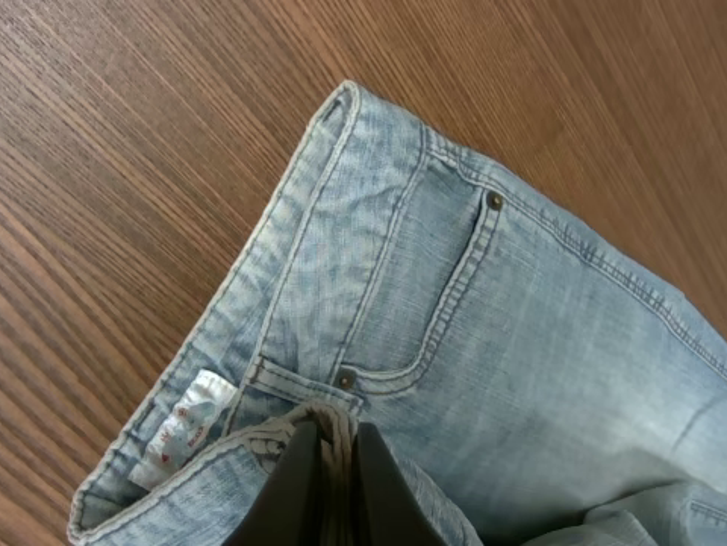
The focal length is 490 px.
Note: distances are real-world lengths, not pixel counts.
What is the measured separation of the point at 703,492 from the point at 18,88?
1.549 feet

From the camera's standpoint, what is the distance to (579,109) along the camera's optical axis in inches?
10.69

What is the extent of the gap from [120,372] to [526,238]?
20.2cm

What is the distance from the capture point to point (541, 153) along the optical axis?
0.26m

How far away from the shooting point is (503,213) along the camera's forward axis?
251 mm

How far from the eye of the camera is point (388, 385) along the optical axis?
23.3cm

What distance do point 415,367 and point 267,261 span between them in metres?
0.09

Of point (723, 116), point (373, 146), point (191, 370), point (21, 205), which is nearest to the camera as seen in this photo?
point (21, 205)

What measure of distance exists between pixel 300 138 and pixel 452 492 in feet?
0.63

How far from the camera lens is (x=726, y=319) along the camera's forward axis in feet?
1.18

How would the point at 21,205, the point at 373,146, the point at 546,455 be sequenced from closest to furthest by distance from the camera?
the point at 21,205
the point at 373,146
the point at 546,455

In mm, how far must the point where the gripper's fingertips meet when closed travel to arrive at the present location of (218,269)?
119

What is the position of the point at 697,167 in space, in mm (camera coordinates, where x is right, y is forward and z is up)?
(215, 323, 68)

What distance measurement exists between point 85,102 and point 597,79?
0.837ft

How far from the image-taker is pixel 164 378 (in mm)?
190

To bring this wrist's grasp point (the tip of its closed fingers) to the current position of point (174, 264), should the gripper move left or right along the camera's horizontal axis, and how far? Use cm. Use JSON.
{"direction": "left", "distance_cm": 6.8}

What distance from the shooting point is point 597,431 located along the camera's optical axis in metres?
0.30

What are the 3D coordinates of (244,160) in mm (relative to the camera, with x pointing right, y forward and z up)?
(-48, 195, 45)

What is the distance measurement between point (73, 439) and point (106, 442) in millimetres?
12

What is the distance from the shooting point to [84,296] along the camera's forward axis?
0.17 m

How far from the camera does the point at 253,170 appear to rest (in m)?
0.20

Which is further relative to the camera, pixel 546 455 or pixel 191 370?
pixel 546 455

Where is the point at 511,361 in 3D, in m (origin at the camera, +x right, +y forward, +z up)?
(0.079, 0.266, -0.047)

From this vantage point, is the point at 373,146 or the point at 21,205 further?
the point at 373,146

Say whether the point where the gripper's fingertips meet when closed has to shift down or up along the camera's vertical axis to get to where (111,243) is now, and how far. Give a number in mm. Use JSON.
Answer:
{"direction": "up", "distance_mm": 45}

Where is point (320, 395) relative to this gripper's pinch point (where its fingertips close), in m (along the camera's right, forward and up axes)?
(-0.014, 0.121, -0.020)

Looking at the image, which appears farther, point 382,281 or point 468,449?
point 468,449
